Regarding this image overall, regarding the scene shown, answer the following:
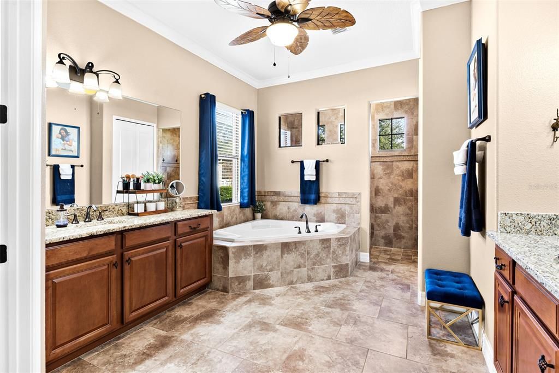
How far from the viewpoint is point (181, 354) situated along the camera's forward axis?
6.61 feet

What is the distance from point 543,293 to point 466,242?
1597mm

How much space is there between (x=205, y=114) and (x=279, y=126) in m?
1.59

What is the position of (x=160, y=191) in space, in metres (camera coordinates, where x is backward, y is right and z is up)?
(-3.10, -1.33, -0.05)

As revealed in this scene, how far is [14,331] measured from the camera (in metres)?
1.08

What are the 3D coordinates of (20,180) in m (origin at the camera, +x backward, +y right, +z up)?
(-1.08, -1.00, 0.02)

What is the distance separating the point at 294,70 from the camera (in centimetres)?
451

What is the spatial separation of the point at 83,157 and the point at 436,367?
319cm

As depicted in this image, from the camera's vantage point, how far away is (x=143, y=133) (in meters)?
3.01

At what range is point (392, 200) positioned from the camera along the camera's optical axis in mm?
5109

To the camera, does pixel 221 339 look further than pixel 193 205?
No

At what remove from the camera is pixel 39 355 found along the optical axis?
3.83 ft

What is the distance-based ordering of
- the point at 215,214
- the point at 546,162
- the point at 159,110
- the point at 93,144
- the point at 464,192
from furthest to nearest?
the point at 215,214, the point at 159,110, the point at 93,144, the point at 464,192, the point at 546,162

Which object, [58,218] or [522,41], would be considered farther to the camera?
[58,218]

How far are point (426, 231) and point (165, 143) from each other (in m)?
2.93

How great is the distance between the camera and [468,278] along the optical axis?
2.37 meters

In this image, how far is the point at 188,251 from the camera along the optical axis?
9.41ft

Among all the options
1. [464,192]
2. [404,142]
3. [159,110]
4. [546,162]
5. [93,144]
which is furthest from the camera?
[404,142]

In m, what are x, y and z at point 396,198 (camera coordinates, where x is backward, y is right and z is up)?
(-5.07, 2.12, -0.21)

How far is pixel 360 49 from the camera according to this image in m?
3.80

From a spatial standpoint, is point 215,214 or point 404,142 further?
point 404,142

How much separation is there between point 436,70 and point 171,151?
115 inches

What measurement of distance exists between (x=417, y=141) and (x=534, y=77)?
3.34 meters
